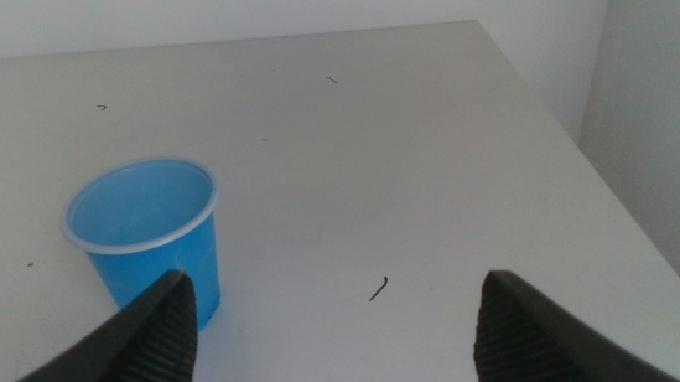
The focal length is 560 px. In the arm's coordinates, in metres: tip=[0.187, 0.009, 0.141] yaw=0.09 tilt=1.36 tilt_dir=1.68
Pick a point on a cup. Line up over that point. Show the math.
Cup: at (136, 220)
Going straight down, the gripper lands: below the image
Offset right in the image: about -0.105 m
Offset up in the image: about 0.148 m
Image right, in the arm's axes = (cos(yaw), sin(yaw)) = (cos(0.09), sin(0.09)) = (0.996, 0.090)
Image up, in the arm's axes = (-sin(yaw), cos(yaw)) = (-0.090, 0.996)
Move = offset right * image right + offset up * image up = -0.105 * (0.996, 0.090) + 0.148 * (-0.090, 0.996) = (-0.118, 0.138) m
New position = tip + move = (0.187, 0.009) + (-0.118, 0.138) = (0.069, 0.147) m
Distance to move = sqrt((-0.118)^2 + 0.138^2) = 0.182 m
Lined up before the move (within 0.02 m)? 0.182 >= 0.02, so no
